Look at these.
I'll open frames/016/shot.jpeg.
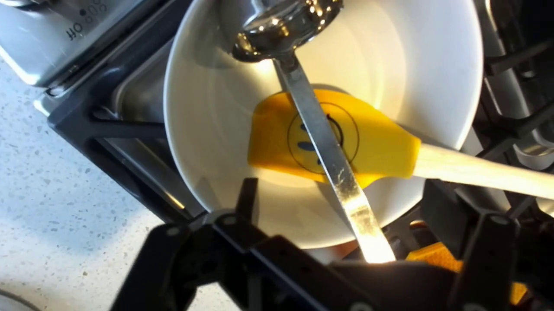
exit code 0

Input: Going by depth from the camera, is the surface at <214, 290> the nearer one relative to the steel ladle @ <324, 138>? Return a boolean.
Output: False
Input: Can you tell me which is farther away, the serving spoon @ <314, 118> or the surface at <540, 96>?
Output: The more distant is the surface at <540, 96>.
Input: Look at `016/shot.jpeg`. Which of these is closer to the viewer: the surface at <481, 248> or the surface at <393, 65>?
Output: The surface at <481, 248> is the nearer one.
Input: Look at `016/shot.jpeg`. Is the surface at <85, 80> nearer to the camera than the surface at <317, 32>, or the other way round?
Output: The nearer one is the surface at <317, 32>.
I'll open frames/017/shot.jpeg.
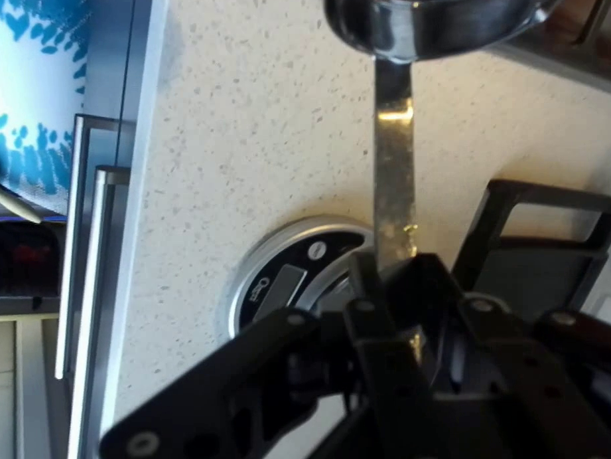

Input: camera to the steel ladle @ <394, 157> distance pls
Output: The steel ladle @ <394, 157> sits about 0.167m away.
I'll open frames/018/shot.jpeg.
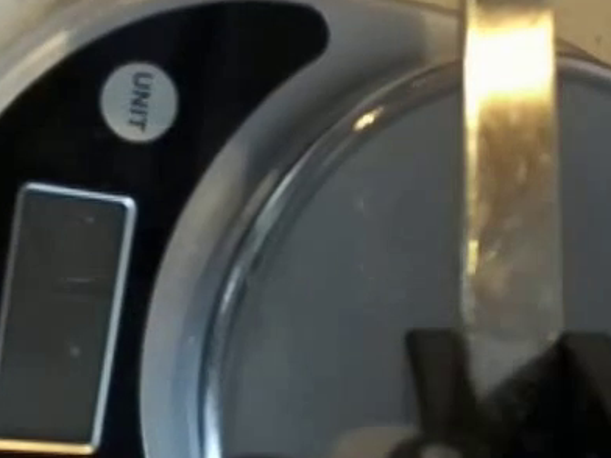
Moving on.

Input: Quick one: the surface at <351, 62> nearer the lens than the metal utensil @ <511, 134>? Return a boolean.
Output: False
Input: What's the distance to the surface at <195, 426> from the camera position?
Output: 0.223m, roughly.
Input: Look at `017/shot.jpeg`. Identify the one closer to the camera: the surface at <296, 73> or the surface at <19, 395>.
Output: Closer: the surface at <296, 73>
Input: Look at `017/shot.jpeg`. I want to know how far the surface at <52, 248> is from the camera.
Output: Estimated at 0.972m.
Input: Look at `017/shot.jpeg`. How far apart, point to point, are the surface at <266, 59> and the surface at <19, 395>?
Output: Around 0.858m, point to point.
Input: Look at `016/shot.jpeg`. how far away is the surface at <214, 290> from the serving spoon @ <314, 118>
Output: Looks like 0.237m.
